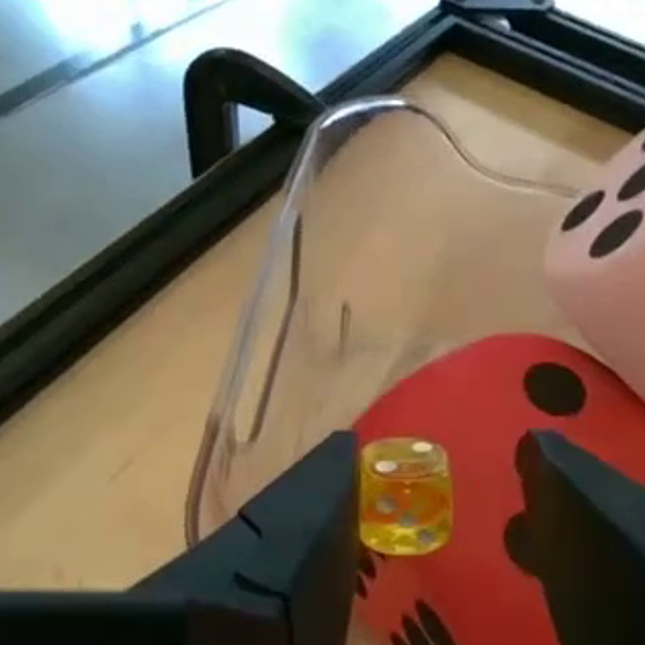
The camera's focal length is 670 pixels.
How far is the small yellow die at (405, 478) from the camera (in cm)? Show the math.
Real span ≈ 2.1 cm
Edge pixels: (405, 437), (405, 555)
Span in pixels = 555 − 437 = 118 px
Depth = focal length × real span / span in pixels = 670 × 2.1 / 118 = 11.9 cm
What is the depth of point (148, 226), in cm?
28.0
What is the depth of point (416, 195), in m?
0.352
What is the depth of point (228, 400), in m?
0.258
